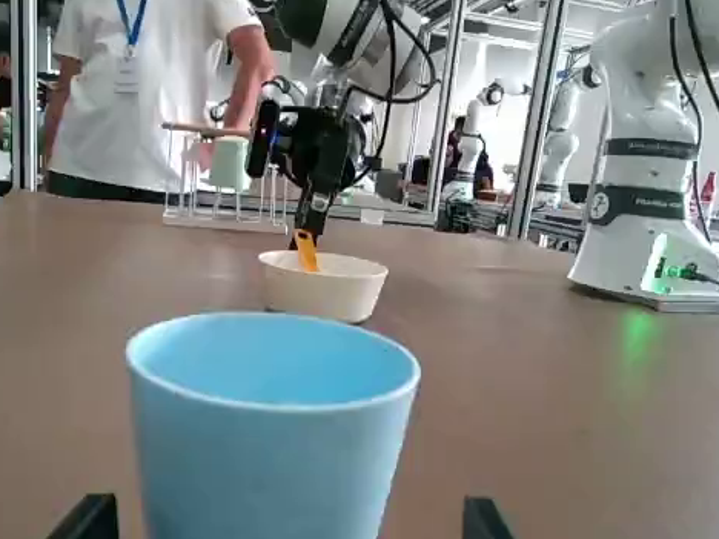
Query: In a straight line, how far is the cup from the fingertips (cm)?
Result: Something like 2.8 centimetres.
